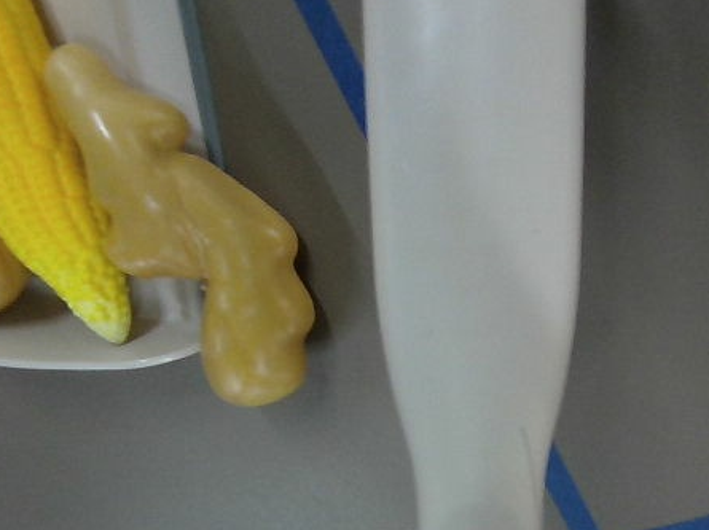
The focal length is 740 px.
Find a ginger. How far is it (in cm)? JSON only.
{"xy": [201, 247], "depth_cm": 23.9}
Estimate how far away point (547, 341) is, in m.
0.120
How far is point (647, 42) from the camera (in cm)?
19.5
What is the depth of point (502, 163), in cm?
11.4
